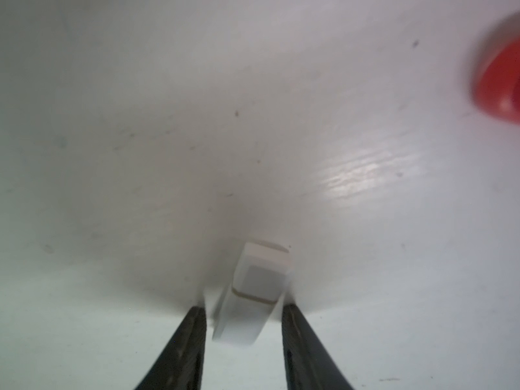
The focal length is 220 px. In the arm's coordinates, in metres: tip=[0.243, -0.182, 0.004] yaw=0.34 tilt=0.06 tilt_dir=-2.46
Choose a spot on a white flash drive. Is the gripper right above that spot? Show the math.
White flash drive: pixel (262, 272)
Spot straight below the gripper: (247, 316)
Offset right in the image ≈ 0.006 m
Offset up in the image ≈ 0.028 m
Image right, in the arm's axes = (cos(yaw), sin(yaw)) = (cos(0.34), sin(0.34)) = (0.943, 0.333)
Image up, in the arm's axes = (-sin(yaw), cos(yaw)) = (-0.333, 0.943)
Move = offset right × image right + offset up × image up = 0.006 × (0.943, 0.333) + 0.028 × (-0.333, 0.943) = (-0.004, 0.028) m
Target = tip + move = (0.243, -0.182) + (-0.004, 0.028) = (0.239, -0.154) m
Distance to move = √((-0.004)² + 0.028²) = 0.028 m
Lined up (within 0.02 m)? 0.028 ≥ 0.02, so no
